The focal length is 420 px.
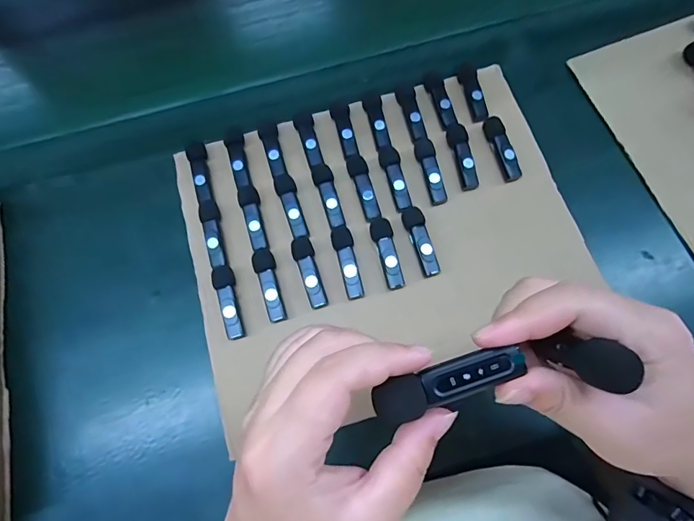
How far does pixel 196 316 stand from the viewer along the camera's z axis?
0.376 m

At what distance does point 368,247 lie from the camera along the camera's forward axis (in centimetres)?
37.6

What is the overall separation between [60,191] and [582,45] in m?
0.561

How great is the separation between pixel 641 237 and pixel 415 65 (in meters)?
0.273

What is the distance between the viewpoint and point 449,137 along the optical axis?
40.5 cm

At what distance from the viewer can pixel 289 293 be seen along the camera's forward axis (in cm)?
37.3

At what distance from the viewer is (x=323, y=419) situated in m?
0.152

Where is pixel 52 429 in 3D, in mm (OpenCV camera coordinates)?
(-252, 145, 358)

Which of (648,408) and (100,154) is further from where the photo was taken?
(100,154)

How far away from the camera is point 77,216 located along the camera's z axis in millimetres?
412

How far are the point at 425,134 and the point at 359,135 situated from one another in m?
0.064

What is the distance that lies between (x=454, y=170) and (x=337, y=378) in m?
0.290

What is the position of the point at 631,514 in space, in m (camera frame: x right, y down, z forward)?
(0.157, 0.140, 0.230)

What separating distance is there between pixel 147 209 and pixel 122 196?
3.3 centimetres

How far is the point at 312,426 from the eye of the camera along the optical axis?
151 mm

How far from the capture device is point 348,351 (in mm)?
166

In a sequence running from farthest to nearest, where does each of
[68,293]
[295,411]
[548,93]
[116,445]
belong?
[548,93] → [68,293] → [116,445] → [295,411]

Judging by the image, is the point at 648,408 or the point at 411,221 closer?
the point at 648,408

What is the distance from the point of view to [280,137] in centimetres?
41.3

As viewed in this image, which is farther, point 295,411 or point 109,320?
point 109,320

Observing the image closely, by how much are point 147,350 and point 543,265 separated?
0.354 m

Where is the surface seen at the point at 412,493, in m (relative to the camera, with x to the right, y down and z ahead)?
(0.026, 0.093, 0.167)

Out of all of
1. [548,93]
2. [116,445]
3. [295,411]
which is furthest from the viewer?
[548,93]
